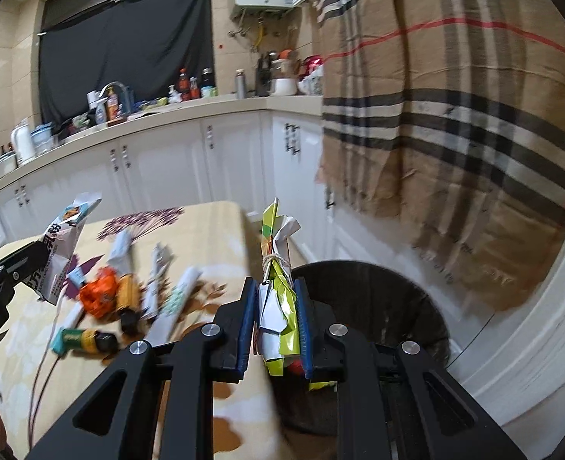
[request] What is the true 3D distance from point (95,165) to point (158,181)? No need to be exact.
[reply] 37 centimetres
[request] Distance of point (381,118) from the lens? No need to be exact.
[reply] 36 centimetres
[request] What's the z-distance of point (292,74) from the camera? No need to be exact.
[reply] 116 centimetres
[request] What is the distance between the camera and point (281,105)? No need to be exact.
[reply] 89 centimetres
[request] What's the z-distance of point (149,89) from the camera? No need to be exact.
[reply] 126 centimetres
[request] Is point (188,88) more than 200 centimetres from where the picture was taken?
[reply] No
